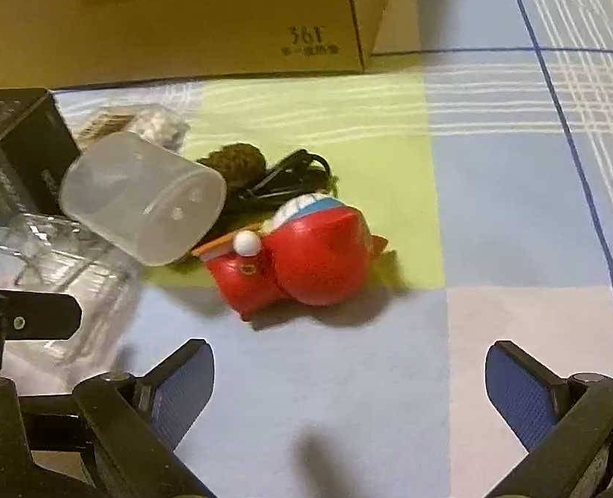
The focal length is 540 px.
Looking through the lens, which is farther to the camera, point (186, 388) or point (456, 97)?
point (456, 97)

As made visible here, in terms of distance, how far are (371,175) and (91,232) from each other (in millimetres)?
145

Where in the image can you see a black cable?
(278, 172)

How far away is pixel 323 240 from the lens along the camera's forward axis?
0.672 feet

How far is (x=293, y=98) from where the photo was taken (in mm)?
328

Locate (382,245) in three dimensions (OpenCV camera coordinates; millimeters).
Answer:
(33, -1, 239)

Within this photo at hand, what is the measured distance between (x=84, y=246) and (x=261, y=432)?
0.132m

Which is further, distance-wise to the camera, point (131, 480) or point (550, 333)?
point (550, 333)

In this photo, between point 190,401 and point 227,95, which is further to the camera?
point 227,95

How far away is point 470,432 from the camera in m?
0.188

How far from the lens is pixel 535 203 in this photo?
244mm

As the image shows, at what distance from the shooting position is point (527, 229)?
0.774 ft

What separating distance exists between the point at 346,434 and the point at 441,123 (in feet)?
0.572

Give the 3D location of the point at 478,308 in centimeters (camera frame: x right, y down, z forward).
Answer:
(7.0, 2.5, 21.9)

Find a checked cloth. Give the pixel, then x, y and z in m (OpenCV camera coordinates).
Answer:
(536, 165), at (0.115, -0.041, 0.258)

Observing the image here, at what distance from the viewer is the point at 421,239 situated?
0.808 feet

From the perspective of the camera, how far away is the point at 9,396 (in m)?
0.081

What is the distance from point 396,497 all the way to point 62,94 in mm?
377

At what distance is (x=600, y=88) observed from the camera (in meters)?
0.280
